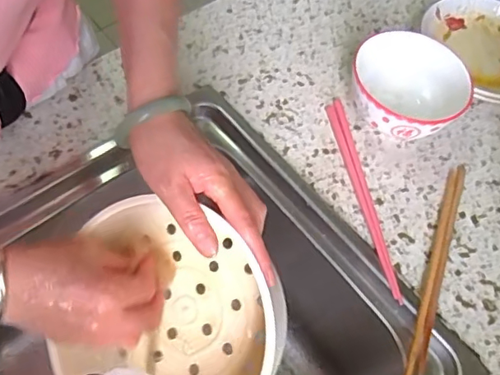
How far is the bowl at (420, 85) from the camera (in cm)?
57.7
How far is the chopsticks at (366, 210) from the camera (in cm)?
54.4
